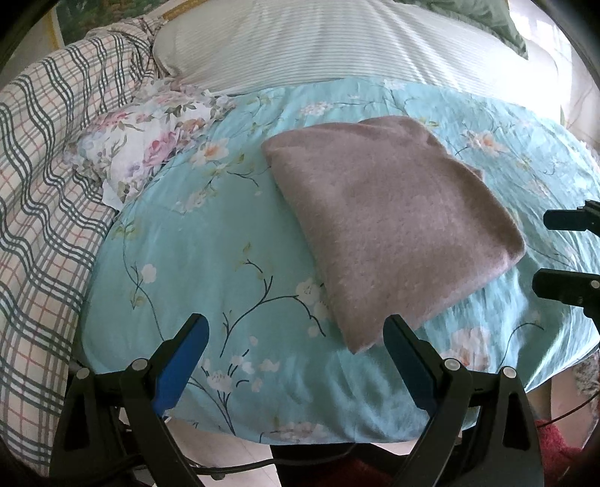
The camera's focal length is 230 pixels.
* **turquoise floral bedspread (x, y):** (195, 255)
